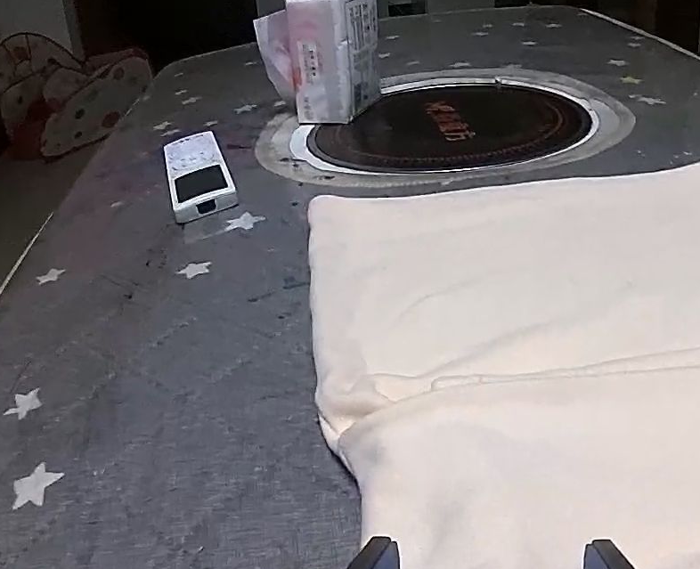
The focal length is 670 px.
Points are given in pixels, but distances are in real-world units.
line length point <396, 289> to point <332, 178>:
6.9 inches
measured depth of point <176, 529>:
8.7 inches
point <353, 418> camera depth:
9.3 inches
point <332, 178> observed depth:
18.4 inches
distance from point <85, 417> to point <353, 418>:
5.3 inches
